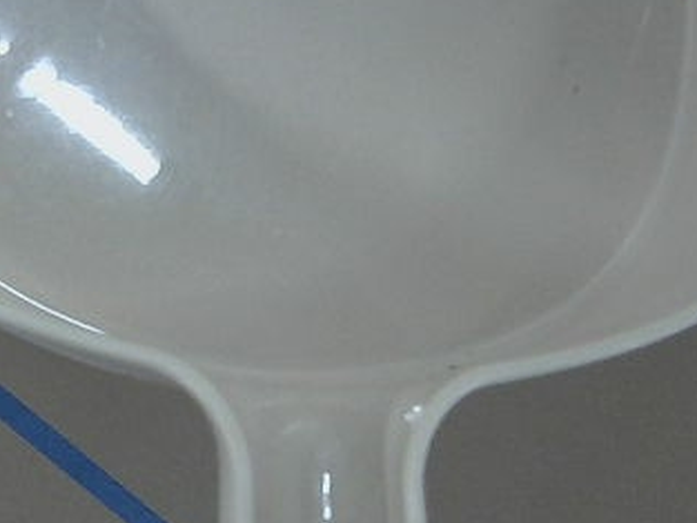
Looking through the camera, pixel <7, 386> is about 0.37 meters away.
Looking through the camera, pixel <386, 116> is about 0.23 meters away.
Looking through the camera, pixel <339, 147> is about 0.23 meters away.
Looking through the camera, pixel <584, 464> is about 0.40 meters away.
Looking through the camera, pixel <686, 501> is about 0.41 meters away.
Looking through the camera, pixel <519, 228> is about 0.23 meters away.
